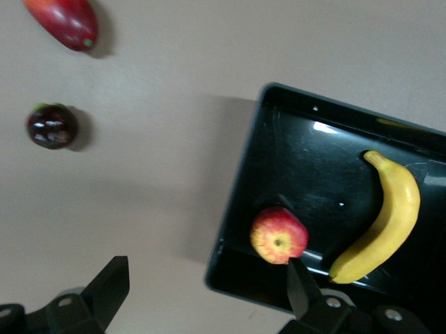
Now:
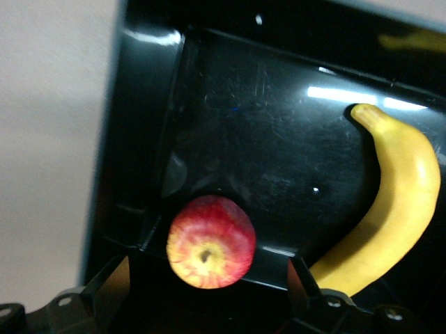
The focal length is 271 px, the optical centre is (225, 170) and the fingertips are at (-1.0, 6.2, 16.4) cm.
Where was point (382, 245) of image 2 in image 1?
[386, 239]
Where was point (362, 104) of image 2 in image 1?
[371, 150]
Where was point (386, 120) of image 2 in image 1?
[386, 161]
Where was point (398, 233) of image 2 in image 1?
[395, 231]
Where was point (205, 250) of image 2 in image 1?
[277, 239]
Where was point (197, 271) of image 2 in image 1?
[273, 251]
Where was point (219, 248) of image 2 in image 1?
[288, 237]
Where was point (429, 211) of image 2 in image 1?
[414, 217]
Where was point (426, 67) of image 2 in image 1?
[407, 133]
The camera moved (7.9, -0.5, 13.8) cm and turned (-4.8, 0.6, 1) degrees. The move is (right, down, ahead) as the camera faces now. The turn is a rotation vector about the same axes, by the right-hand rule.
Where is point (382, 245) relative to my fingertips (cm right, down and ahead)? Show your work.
In image 1: (386, 239)
Lens distortion: small
Corrected for the turn = (386, 239) rotated by (4.8, -0.6, -1) degrees = (380, 212)
Parallax in y = 212 − 245 = -33 px
Pixels from centre = 212 − 170 = 42 px
Depth = (focal length × move down − pixels from centre × move ahead) / parallax = (271 × (-0.5) − 42 × 13.8) / (-33) = (-135.5 − 579.6) / (-33) = -715.1 / (-33) = 21.7 cm
Right of the camera ≈ 12.7 cm
Down from the camera ≈ 6.2 cm
From the fingertips = (right, down, depth) − fingertips = (12.7, 6.2, 21.7) − (-1.0, 6.2, 16.4) = (13.7, 0.0, 5.3) cm
Between the fingers? no
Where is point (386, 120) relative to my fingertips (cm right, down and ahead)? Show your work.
In image 1: (386, 161)
Lens distortion: small, but the point shifts too little to triangulate reliably
Estimated depth ≈ 21.4 cm
Right of the camera ≈ 12.9 cm
Down from the camera ≈ -4.0 cm
From the fingertips = (right, down, depth) − fingertips = (12.9, -4.0, 21.4) − (-1.0, 6.2, 16.4) = (13.9, -10.2, 5.0) cm
Between the fingers? no
